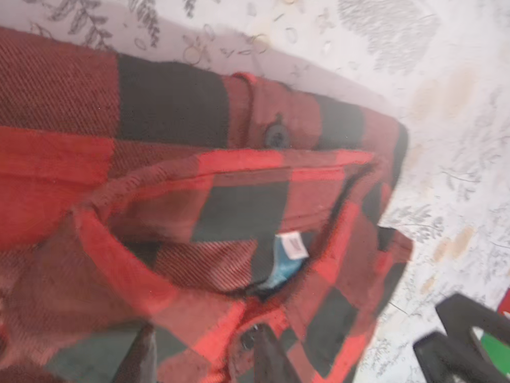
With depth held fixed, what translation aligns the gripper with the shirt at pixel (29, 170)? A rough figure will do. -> left 5 centimetres, up 4 centimetres
